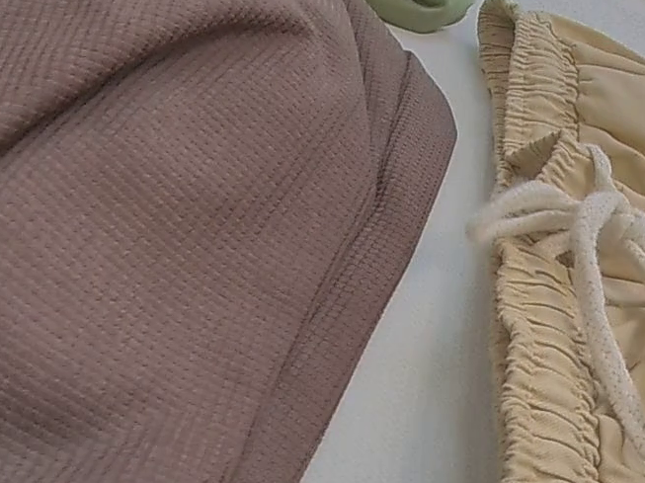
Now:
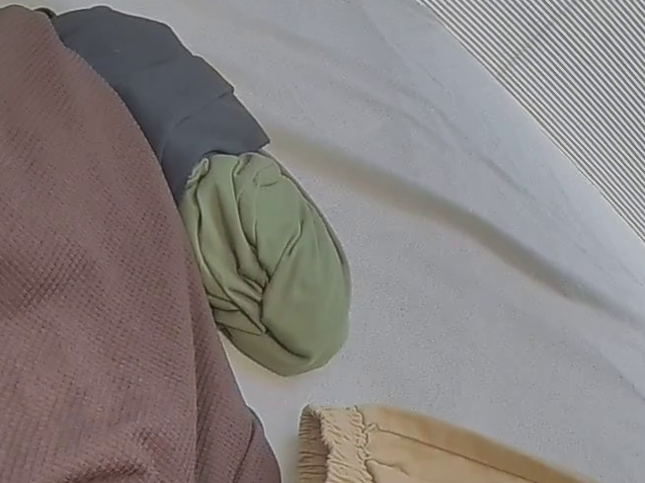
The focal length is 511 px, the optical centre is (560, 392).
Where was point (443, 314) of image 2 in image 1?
[558, 5]
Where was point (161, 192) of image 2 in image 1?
out of view
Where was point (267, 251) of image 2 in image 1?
out of view
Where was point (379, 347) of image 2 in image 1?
hidden
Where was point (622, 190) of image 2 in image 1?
out of view
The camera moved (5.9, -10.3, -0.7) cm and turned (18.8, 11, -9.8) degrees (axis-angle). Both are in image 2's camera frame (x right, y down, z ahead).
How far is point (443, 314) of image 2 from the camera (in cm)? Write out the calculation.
In image 1: (558, 5)
Lens distortion: too large to triangulate
Depth ≈ 38.7 cm
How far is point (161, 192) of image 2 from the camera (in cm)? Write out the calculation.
In image 1: out of view, so can't triangulate
Depth ≈ 18.5 cm
